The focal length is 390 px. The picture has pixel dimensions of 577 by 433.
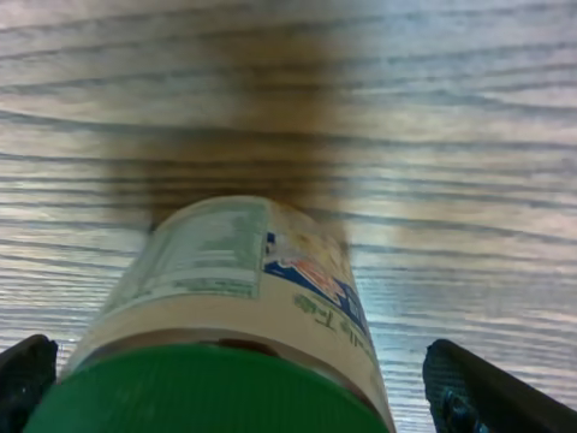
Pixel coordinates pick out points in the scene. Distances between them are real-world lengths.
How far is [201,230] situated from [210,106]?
0.034 m

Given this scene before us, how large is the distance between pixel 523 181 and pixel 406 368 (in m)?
0.073

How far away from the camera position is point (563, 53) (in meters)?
0.099

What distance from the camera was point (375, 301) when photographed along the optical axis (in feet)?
0.423

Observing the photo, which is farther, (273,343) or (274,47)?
(274,47)

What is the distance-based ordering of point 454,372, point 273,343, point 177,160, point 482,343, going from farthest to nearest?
point 482,343
point 177,160
point 454,372
point 273,343

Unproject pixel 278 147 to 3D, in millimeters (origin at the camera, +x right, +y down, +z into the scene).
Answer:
(-3, -19, 107)

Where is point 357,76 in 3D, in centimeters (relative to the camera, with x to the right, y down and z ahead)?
(1.7, -3.5, 10.0)

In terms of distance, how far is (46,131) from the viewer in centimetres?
10.4

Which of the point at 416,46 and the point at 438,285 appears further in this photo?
the point at 438,285

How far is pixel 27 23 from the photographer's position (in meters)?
0.092

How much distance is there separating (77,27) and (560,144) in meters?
0.129

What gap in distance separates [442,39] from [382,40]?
0.014 metres

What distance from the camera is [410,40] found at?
0.097 m

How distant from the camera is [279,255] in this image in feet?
0.277

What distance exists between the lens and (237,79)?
0.100m

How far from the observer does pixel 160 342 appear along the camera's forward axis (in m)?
0.058
